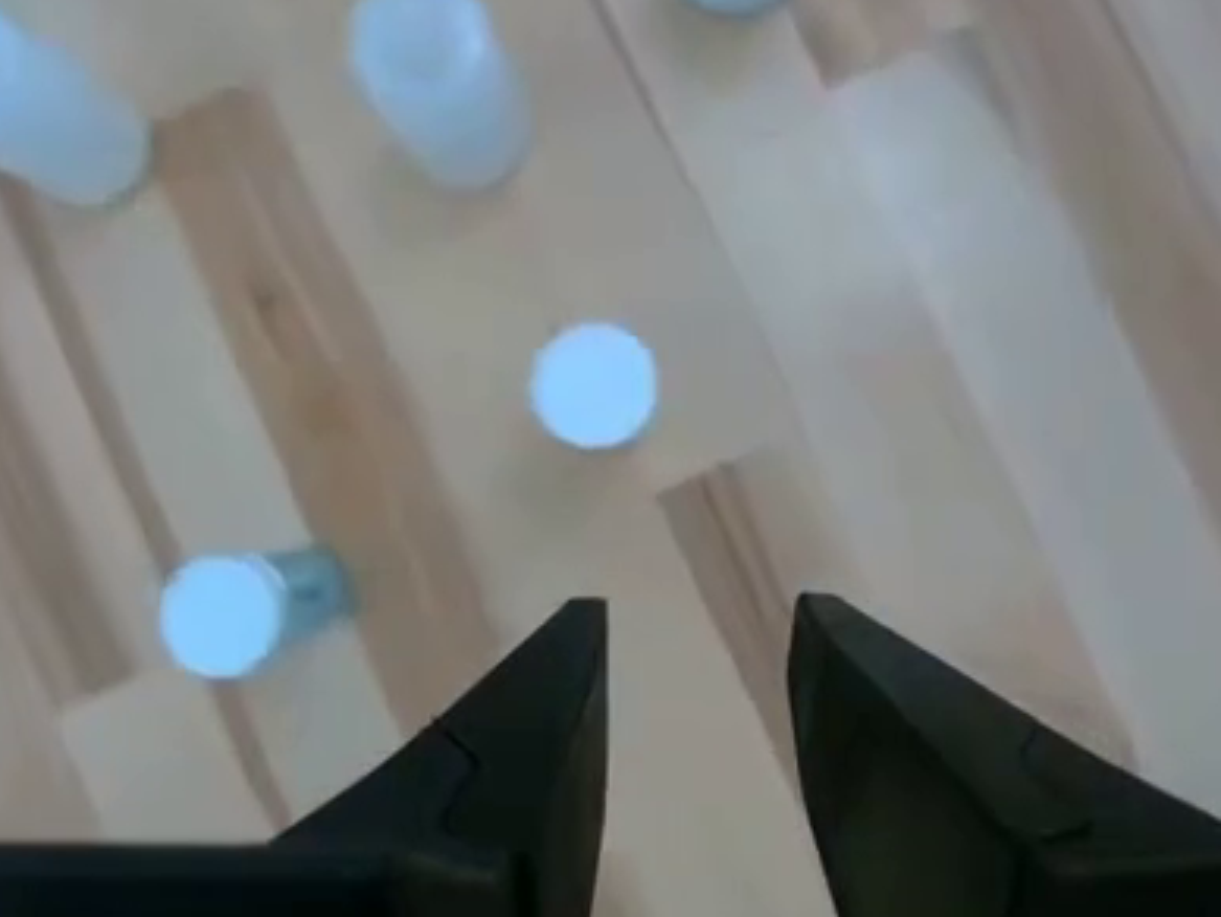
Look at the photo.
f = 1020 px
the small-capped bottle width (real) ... 2.7cm.
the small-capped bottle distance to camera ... 21.5cm.
